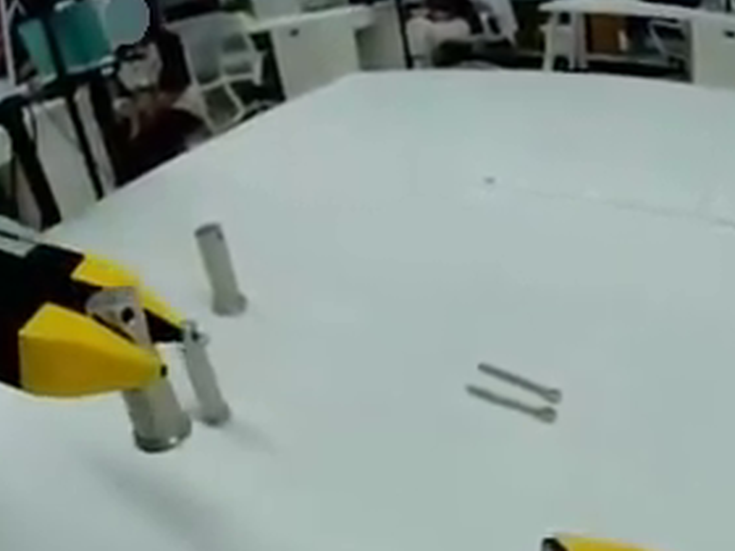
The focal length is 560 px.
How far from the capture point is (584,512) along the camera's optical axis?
22.0 cm

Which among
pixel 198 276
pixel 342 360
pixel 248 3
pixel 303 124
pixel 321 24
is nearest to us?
pixel 342 360

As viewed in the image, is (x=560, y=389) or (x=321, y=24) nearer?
(x=560, y=389)

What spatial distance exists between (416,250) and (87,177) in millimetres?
1915

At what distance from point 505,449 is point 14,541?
0.251m

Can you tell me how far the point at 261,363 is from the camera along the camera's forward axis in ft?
1.109

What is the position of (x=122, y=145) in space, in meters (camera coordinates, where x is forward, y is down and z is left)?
(2.201, -0.577, 1.031)

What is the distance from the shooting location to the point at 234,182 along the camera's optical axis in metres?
0.649

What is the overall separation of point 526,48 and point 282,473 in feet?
16.060

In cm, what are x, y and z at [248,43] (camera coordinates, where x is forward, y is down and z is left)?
(337.4, -152.1, 70.8)

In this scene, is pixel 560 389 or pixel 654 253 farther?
pixel 654 253

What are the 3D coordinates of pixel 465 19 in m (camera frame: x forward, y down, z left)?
(4.280, -2.085, -0.915)

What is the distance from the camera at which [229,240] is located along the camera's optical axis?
50.5cm

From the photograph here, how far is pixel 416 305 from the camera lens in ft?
1.230

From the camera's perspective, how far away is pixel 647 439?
249 mm

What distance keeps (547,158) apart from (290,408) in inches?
16.91

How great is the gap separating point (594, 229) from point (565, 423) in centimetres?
22.2

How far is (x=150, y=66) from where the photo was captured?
217.8cm

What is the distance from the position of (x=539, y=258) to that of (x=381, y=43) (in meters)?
3.822

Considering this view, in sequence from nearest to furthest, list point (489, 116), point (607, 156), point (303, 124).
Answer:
point (607, 156) → point (489, 116) → point (303, 124)

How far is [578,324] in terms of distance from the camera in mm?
337

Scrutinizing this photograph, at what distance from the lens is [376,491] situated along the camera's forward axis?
0.801 ft

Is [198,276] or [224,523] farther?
[198,276]
